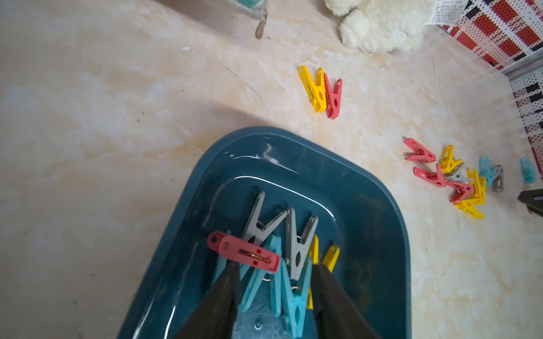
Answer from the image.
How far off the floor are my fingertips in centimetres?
about 7.2 centimeters

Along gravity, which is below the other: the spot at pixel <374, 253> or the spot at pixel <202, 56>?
the spot at pixel <202, 56>

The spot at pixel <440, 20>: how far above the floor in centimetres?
about 7.9 centimeters

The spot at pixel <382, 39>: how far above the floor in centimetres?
about 3.2 centimeters

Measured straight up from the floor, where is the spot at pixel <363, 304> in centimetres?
about 3.1 centimeters

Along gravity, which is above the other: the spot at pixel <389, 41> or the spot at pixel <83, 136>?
the spot at pixel <389, 41>

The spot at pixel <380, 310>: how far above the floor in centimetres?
about 4.6 centimeters

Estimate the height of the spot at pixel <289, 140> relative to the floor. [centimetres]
about 6.5 centimeters

